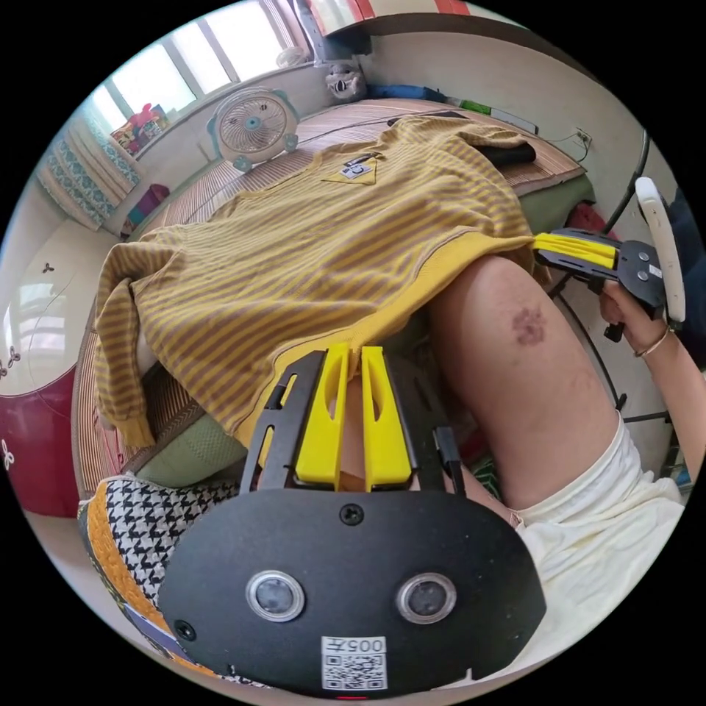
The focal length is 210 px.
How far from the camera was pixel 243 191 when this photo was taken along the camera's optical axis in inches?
19.28

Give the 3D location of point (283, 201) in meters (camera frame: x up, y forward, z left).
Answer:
(0.397, 0.426, 0.188)

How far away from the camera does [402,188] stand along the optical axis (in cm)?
35.0

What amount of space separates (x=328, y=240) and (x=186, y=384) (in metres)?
0.348

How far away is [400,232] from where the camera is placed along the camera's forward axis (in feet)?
0.974

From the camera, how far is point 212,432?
1.032 ft

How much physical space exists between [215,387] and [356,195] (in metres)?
0.469

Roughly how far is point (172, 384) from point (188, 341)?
18.9cm

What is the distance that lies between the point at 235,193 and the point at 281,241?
45.9cm

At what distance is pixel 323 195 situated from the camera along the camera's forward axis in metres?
0.402

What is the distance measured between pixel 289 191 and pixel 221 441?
0.621 metres

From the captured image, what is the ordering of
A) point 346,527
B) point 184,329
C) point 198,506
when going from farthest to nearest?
point 198,506
point 184,329
point 346,527

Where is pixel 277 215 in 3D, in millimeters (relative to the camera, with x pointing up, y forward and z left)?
(339, 408, 189)

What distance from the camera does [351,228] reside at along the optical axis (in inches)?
13.52

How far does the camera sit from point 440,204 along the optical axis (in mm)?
288

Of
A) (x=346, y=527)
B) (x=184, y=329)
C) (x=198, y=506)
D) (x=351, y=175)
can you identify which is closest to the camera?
(x=346, y=527)

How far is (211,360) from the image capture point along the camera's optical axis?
0.266m

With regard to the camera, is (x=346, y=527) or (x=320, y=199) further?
(x=320, y=199)

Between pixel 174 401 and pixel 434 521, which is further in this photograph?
pixel 174 401

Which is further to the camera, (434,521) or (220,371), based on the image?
(220,371)

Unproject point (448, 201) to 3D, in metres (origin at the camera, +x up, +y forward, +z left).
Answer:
(0.276, 0.287, -0.165)

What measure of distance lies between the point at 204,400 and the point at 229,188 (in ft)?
2.712

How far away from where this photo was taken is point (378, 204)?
359 mm
